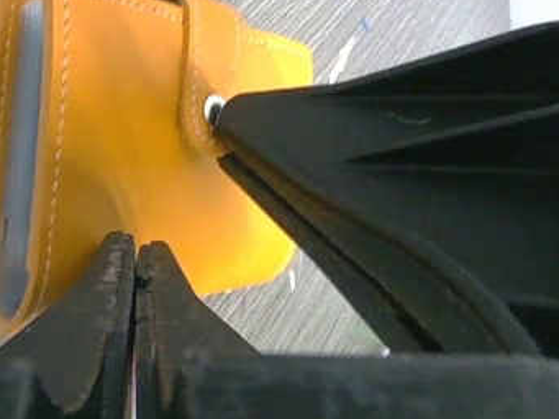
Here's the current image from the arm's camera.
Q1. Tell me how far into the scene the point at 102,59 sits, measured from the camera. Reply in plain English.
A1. The point at 102,59 lies at roughly 5.5 inches from the camera.

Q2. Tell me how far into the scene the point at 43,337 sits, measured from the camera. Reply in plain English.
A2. The point at 43,337 lies at roughly 3.4 inches from the camera.

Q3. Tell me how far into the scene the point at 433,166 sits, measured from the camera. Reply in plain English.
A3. The point at 433,166 lies at roughly 5.4 inches from the camera.

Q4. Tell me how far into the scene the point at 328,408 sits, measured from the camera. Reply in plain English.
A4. The point at 328,408 lies at roughly 1.3 inches from the camera.

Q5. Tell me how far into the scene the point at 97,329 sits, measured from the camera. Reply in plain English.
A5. The point at 97,329 lies at roughly 3.5 inches from the camera.

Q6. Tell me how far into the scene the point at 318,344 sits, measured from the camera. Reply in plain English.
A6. The point at 318,344 lies at roughly 11.9 inches from the camera.

